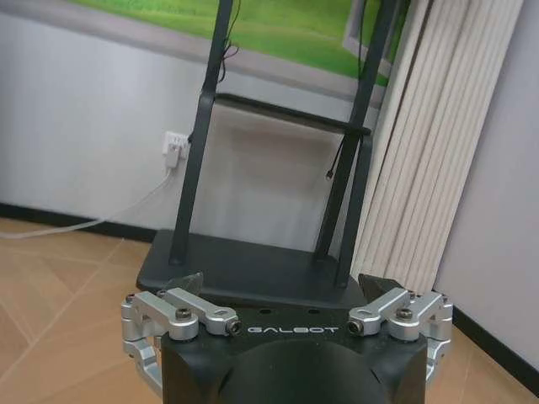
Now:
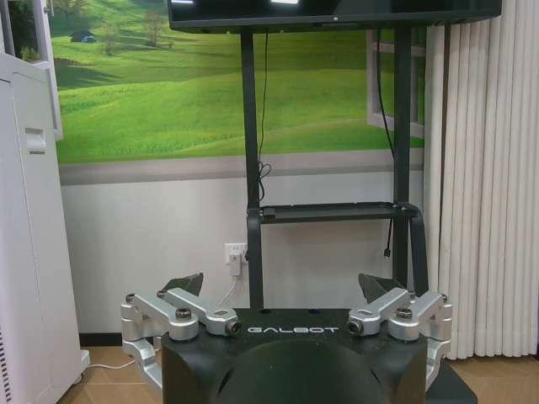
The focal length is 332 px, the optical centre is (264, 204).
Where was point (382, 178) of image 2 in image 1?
[341, 105]
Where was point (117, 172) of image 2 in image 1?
[55, 13]
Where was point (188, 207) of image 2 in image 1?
[134, 80]
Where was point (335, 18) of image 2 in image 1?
out of view
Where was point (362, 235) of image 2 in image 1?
[308, 158]
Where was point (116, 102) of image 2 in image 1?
out of view
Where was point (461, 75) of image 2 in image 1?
[440, 16]
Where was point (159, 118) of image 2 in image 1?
out of view
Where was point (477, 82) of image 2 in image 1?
[452, 29]
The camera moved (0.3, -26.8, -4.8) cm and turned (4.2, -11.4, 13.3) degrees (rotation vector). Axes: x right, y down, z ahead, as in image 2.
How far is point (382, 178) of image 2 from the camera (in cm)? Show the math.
Match in image 1: (341, 105)
Lens distortion: small
Without the rotation = (341, 105) rotated by (-4.2, 11.4, -13.3) degrees = (388, 102)
Parallax in y = 102 - 178 = -76 px
Pixels from centre = 102 - 204 = -102 px
Depth = (focal length * move down - pixels from centre * move ahead) / parallax = (332 * (-26.8) - (-102) * (-4.8)) / (-76) = (-8897.6 - 489.6) / (-76) = -9387.2 / (-76) = 123.5 cm
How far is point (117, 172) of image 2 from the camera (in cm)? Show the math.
Match in image 1: (55, 13)
Lens distortion: small
Without the rotation = (55, 13) rotated by (-4.2, 11.4, -13.3) degrees = (113, 100)
Parallax in y = 100 - 172 = -72 px
Pixels from centre = 100 - 204 = -104 px
Depth = (focal length * move down - pixels from centre * move ahead) / parallax = (332 * (-26.8) - (-104) * (-4.8)) / (-72) = (-8897.6 - 499.2) / (-72) = -9396.8 / (-72) = 130.5 cm
